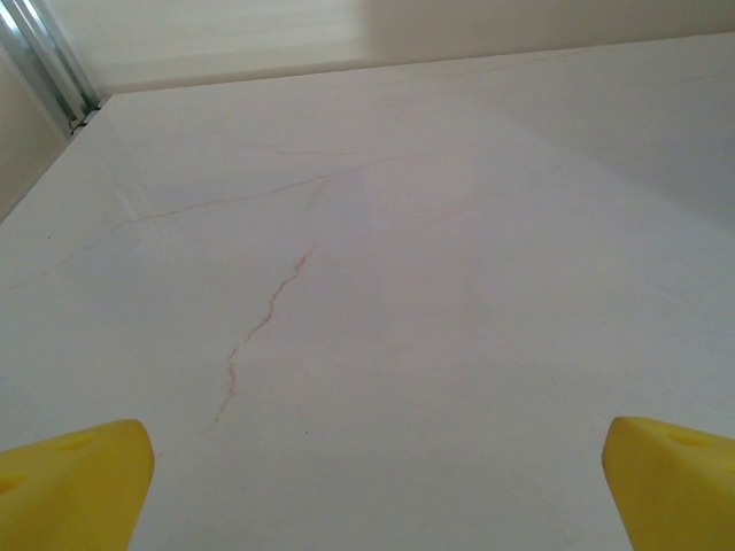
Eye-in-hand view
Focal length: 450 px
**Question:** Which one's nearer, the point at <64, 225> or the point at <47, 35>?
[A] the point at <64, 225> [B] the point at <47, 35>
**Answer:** A

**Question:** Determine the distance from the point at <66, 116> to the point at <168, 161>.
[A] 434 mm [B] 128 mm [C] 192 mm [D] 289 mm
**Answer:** C

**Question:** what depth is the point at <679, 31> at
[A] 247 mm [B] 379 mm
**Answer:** B

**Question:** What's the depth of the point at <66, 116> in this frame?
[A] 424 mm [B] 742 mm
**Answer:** A

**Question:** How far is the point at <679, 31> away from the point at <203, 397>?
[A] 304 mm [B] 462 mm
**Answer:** B

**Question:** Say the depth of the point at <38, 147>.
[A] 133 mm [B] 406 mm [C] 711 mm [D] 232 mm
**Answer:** B

